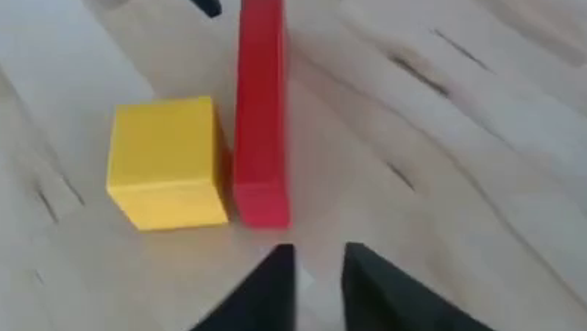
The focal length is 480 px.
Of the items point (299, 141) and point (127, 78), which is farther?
point (127, 78)

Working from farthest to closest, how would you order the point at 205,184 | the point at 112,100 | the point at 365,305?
the point at 112,100 > the point at 205,184 > the point at 365,305

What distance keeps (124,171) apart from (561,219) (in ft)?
0.428

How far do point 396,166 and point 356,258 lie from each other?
0.228 ft

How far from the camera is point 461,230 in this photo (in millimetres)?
147

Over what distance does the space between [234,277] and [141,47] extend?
0.109m

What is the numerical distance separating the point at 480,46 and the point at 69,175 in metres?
0.159

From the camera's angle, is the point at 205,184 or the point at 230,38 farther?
the point at 230,38

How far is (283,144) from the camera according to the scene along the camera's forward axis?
141 mm

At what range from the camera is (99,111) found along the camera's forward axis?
18.2 centimetres

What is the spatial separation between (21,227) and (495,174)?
159 millimetres

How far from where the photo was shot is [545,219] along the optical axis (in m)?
0.147

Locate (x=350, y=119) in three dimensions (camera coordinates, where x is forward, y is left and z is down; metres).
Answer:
(0.172, -0.020, -0.016)

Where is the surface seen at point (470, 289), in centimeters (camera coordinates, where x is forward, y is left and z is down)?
(13.8, -5.1, 3.6)

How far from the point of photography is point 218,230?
15.3 cm

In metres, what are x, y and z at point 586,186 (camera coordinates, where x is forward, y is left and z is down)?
(0.152, -0.092, 0.007)

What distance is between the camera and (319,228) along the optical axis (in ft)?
0.495

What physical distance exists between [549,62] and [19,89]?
0.673ft

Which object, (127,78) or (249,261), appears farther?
(127,78)

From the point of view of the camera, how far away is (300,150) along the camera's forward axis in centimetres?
16.7

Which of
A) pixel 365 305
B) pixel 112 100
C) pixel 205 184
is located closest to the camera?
pixel 365 305

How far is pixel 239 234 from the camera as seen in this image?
0.151 m

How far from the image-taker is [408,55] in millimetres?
186
